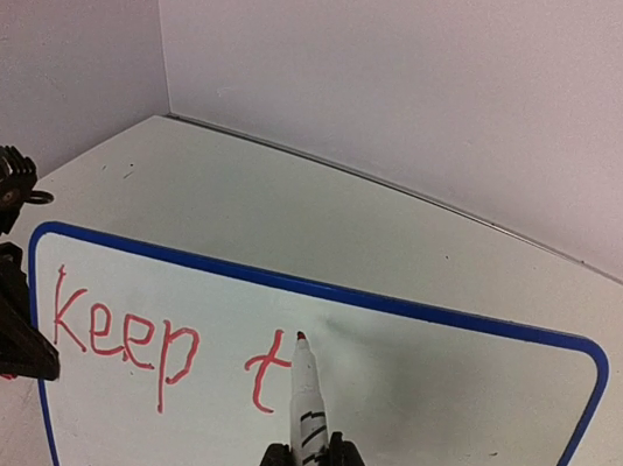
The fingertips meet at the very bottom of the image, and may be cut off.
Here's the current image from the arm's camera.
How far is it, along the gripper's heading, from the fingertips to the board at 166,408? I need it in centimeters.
7.3
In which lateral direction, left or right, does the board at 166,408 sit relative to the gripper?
left
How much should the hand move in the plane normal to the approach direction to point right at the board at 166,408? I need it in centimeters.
left 7.5, down 6.4
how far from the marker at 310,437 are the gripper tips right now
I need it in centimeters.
0.8
